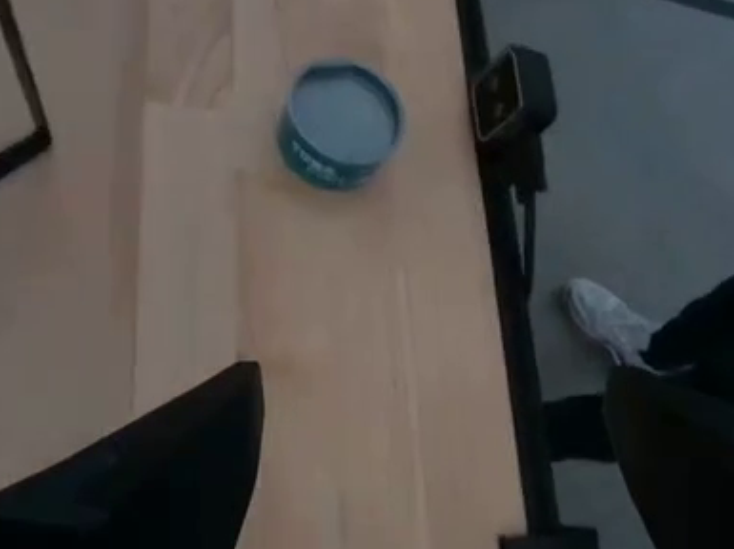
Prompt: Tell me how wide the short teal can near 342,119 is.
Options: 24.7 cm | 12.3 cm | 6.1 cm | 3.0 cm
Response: 6.1 cm

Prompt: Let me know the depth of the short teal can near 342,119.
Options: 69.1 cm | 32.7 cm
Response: 32.7 cm

